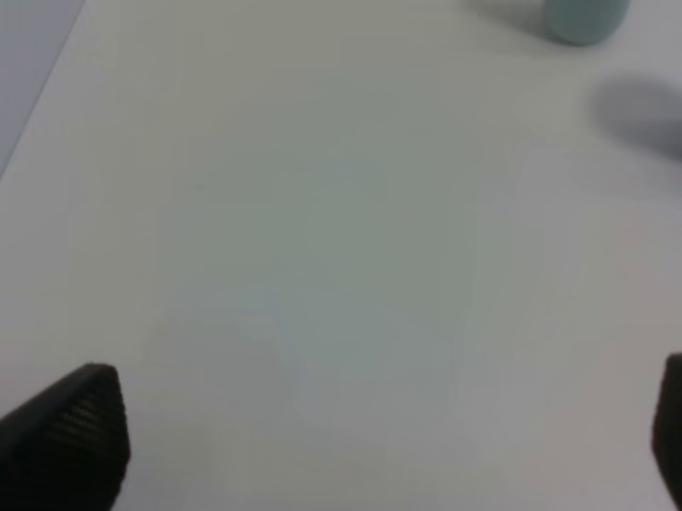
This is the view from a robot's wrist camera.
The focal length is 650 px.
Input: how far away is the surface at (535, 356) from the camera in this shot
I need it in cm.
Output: The depth is 34.8 centimeters.
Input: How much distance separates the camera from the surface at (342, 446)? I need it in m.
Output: Its depth is about 0.323 meters.
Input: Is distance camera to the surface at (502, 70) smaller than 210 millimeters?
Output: no
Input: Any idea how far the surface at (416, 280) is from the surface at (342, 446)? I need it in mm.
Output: Around 109 millimeters.
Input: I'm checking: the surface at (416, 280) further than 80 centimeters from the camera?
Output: no
